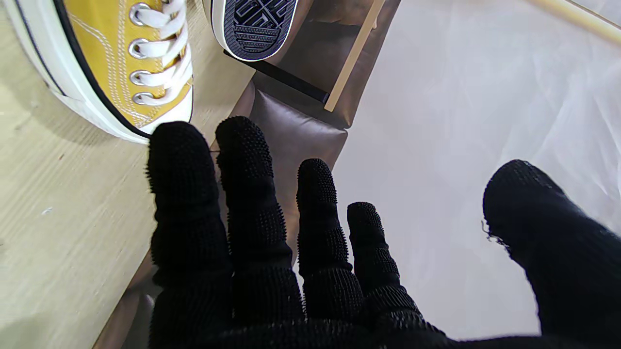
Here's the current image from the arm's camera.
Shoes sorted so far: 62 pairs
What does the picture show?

It shows black-covered fingers close to a yellow lace-up shoe and the sole of another shoe.

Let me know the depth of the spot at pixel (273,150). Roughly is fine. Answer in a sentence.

The spot at pixel (273,150) sits 514mm from the camera.

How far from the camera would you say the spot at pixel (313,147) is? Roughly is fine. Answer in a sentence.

Along the camera's viewing axis, the spot at pixel (313,147) is 533mm out.

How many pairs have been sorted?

62 pairs of shoes have been sorted so far.

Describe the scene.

A yellow canvas shoe with white laces sits on a light wood-look surface, with the dark patterned sole of another shoe beside it. Black, glove-like fingers reach in from the bottom of the view. Brown shiny material and a pale, smooth area lie beyond the wooden surface.

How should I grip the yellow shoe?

Hold it gently but firmly by its sides, without snagging the laces.

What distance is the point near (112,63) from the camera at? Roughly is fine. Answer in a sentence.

The depth of the point near (112,63) is 138mm.

